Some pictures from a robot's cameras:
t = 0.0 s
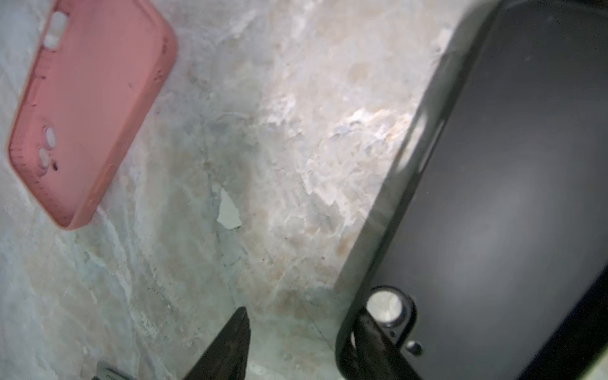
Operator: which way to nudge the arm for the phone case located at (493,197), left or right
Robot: right
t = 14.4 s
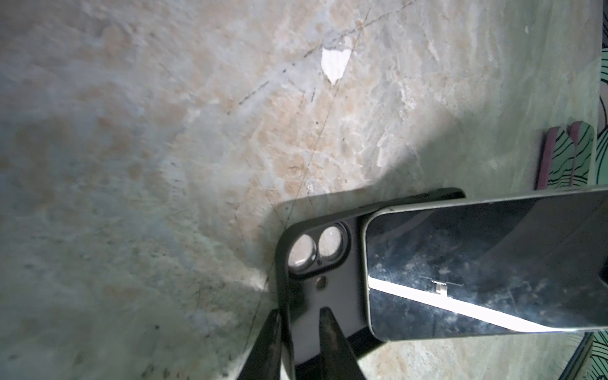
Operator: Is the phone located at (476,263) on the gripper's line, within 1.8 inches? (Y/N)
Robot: N
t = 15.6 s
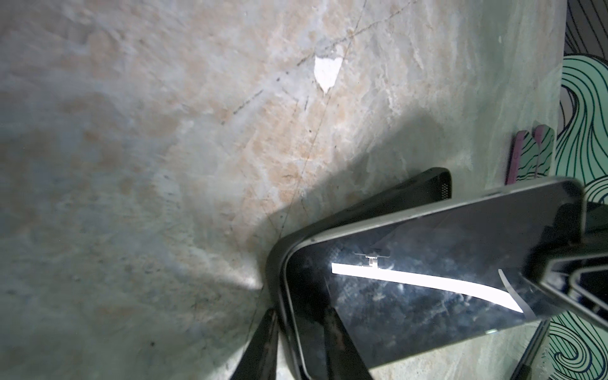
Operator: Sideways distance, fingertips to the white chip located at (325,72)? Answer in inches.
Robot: right by 0.6 inches
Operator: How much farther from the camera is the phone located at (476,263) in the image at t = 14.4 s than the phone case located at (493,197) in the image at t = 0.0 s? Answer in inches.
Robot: 1.3 inches
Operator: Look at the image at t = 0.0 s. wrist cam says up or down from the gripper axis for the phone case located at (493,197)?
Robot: up
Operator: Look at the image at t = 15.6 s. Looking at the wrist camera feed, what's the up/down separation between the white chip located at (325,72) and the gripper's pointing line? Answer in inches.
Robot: up by 3.6 inches
